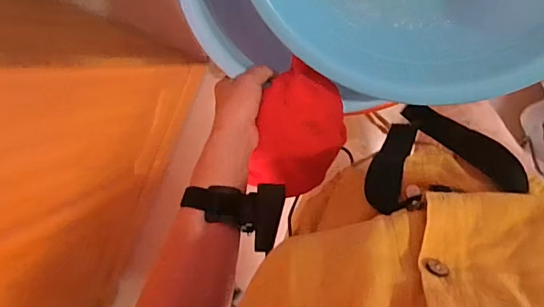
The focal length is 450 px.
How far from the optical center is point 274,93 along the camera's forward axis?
489mm

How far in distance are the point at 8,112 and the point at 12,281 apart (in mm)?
339

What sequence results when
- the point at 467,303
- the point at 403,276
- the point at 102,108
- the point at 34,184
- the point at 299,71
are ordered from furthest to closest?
the point at 102,108 → the point at 34,184 → the point at 299,71 → the point at 403,276 → the point at 467,303

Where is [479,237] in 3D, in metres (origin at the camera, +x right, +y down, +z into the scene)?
(0.126, 0.050, 0.269)

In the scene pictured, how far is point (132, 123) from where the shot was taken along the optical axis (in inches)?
44.11

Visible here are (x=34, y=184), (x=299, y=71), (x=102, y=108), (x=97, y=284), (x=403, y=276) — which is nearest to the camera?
(x=403, y=276)

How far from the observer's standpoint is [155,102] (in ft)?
3.860

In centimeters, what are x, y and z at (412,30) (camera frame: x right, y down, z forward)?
(15.1, -13.1, 45.6)

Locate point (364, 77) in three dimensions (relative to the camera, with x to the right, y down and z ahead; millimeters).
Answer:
(93, -76, 430)

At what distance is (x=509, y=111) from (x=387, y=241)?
3.314ft

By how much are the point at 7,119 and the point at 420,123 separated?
674mm

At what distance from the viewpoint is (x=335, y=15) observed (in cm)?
45.7

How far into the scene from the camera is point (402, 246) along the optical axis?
271mm

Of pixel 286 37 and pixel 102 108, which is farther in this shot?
pixel 102 108

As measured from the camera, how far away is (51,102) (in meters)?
0.882

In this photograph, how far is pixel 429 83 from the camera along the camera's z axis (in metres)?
0.414

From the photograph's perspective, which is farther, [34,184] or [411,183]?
[34,184]

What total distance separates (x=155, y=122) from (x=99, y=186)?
0.211 meters

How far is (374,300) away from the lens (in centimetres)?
23.8

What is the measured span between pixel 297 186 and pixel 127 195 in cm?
80.9

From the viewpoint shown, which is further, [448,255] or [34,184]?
[34,184]

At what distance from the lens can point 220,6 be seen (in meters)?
0.558

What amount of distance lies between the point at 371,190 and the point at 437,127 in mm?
276
